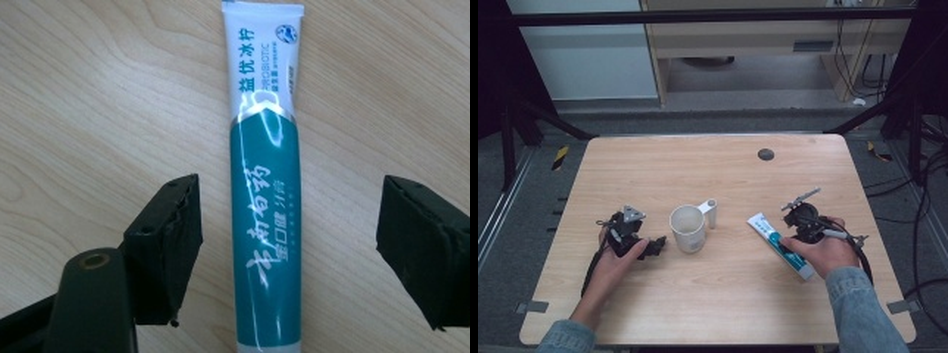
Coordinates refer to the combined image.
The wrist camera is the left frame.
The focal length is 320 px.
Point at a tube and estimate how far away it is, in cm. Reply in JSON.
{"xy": [266, 191], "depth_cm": 14.9}
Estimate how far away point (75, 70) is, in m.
0.176
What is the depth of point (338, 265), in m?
0.168
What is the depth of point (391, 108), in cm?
18.2
